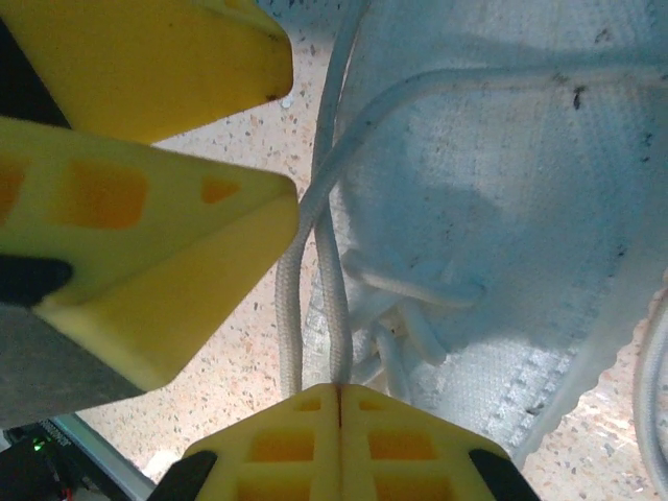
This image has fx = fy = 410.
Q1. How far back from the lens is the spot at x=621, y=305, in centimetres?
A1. 9.5 centimeters

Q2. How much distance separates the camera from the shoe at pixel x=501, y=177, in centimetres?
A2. 9.9 centimeters

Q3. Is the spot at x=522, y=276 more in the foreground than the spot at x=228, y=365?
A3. yes

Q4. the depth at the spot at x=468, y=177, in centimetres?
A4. 10.4 centimeters

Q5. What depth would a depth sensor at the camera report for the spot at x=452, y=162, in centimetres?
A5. 10.5 centimeters

